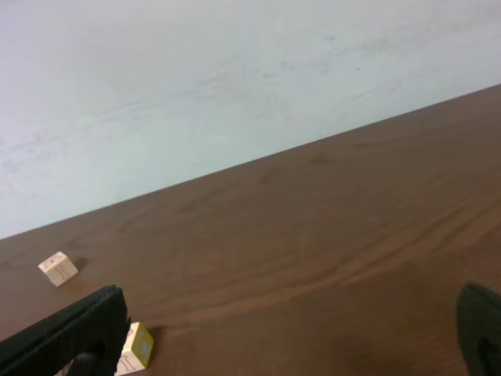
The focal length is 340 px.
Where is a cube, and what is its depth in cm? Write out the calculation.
Position in the image: (57, 267)
Endpoints: (50, 258), (66, 279)
Span in the image = √((66 - 50)² + (279 - 258)²) = 26 px
Real span ≈ 3.4 cm
Depth = focal length · real span / span in the image = 340 · 3.4 / 26 = 44.5 cm
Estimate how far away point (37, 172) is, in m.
0.622
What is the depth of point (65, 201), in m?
0.652
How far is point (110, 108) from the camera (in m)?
0.588
